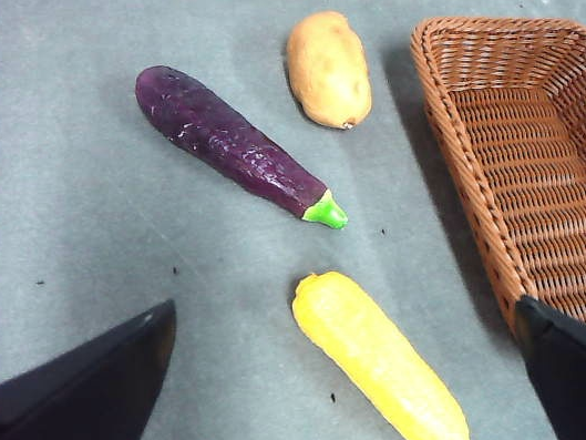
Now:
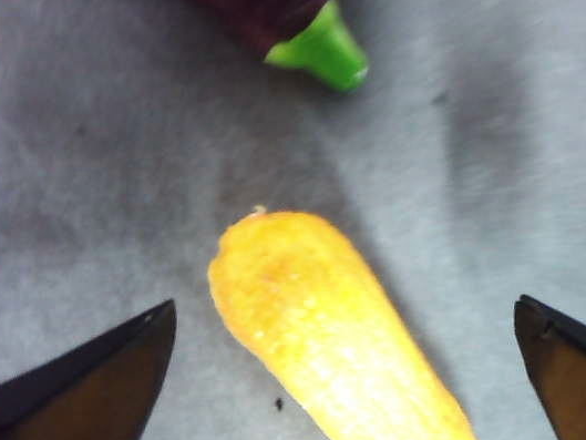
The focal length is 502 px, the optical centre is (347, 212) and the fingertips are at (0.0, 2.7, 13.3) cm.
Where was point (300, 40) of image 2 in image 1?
[317, 206]
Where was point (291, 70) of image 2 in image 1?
[314, 222]
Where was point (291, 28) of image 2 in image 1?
[314, 200]
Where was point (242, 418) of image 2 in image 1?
[314, 407]
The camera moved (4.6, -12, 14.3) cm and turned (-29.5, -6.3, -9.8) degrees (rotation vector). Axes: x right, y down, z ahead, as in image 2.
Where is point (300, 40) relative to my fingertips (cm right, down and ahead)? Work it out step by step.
Same point in image 1: (317, 206)
Lens distortion: small
With the camera's turn undone = (317, 206) rotated by (29.5, 6.3, 9.8) degrees = (400, -80)
Parallax in y = -80 - 40 = -120 px
Pixels from centre = -80 - 212 = -292 px
Depth = (focal length * move down - pixels from centre * move ahead) / parallax = (502 * (-12) - (-292) * 14.3) / (-120) = (-6024 - (-4175.6)) / (-120) = -1848.4 / (-120) = 15.4 cm
Right of the camera = (x - centre x) * depth / focal length = (300 - 347) * 15.4 / 502 = -1.4 cm
Down from the camera = (y - centre y) * depth / focal length = (40 - 212) * 15.4 / 502 = -5.3 cm
Offset = (right, down, depth) - fingertips = (-1.4, -5.3, 15.4) - (0.0, 2.7, 13.3) = (-1.4, -8.0, 2.1) cm
Is that point where the fingertips would close? no
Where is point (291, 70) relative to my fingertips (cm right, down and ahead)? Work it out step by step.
Same point in image 1: (314, 222)
Lens distortion: small
With the camera's turn undone = (314, 222) rotated by (29.5, 6.3, 9.8) degrees = (393, -59)
Parallax in y = -59 - 70 = -129 px
Pixels from centre = -59 - 212 = -271 px
Depth = (focal length * move down - pixels from centre * move ahead) / parallax = (502 * (-12) - (-271) * 14.3) / (-129) = (-6024 - (-3875.3)) / (-129) = -2148.7 / (-129) = 16.7 cm
Right of the camera = (x - centre x) * depth / focal length = (291 - 347) * 16.7 / 502 = -1.9 cm
Down from the camera = (y - centre y) * depth / focal length = (70 - 212) * 16.7 / 502 = -4.7 cm
Offset = (right, down, depth) - fingertips = (-1.9, -4.7, 16.7) - (0.0, 2.7, 13.3) = (-1.9, -7.4, 3.4) cm
Is that point where the fingertips would close? no
